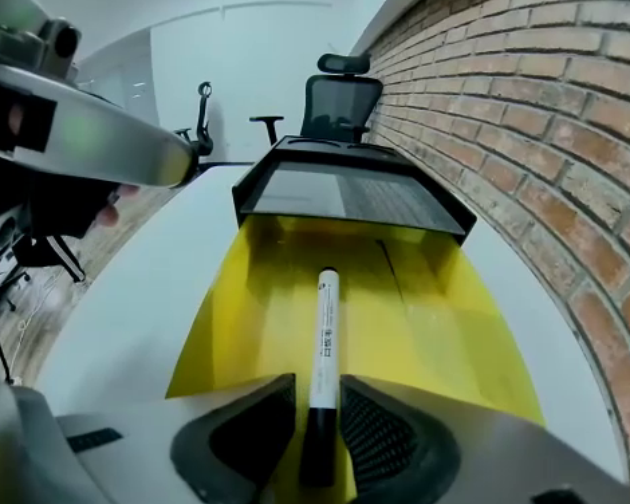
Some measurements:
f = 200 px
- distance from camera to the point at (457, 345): 13.0 cm
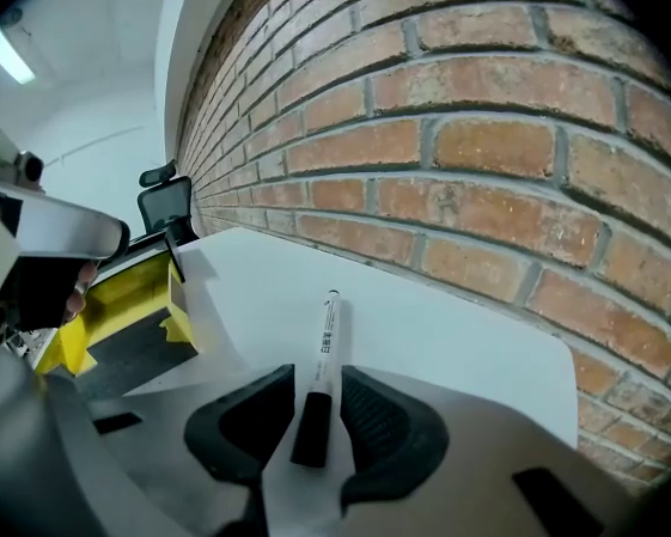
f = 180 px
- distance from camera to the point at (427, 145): 14.8 cm
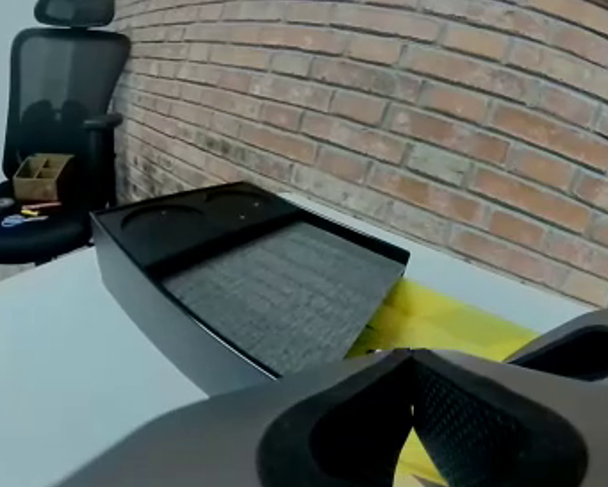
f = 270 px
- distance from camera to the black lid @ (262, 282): 23.0 cm
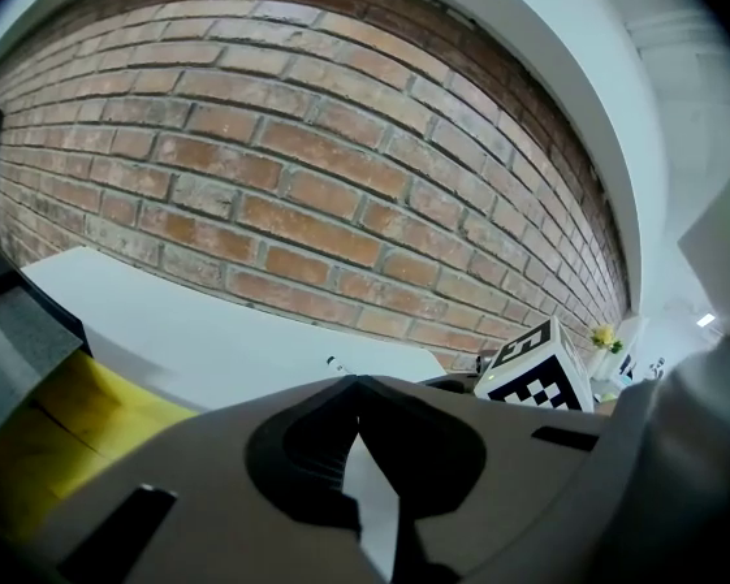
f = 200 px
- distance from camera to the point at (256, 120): 20.0 cm
